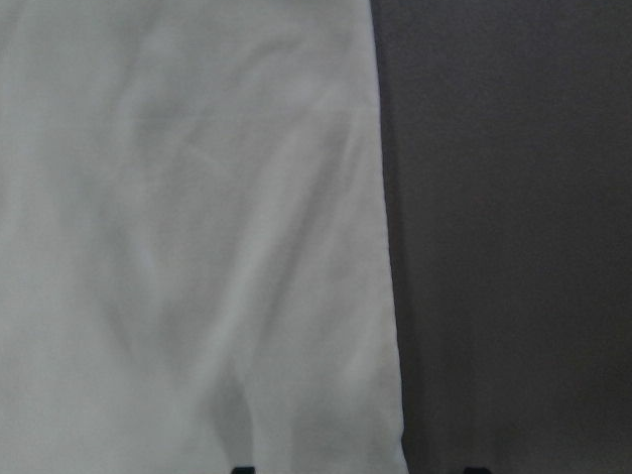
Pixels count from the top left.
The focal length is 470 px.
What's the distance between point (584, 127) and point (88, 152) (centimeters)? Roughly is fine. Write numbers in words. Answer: Fifteen centimetres
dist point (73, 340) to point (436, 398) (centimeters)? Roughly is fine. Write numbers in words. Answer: Twelve centimetres
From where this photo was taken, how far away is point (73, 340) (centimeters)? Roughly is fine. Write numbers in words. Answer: Sixteen centimetres
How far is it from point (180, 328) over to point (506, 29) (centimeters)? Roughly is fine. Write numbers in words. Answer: Fourteen centimetres
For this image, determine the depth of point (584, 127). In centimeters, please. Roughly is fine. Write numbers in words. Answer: Fourteen centimetres
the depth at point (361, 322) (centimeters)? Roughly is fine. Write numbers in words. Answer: Fifteen centimetres
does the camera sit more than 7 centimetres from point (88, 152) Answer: Yes
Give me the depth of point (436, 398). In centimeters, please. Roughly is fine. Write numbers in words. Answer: Fifteen centimetres
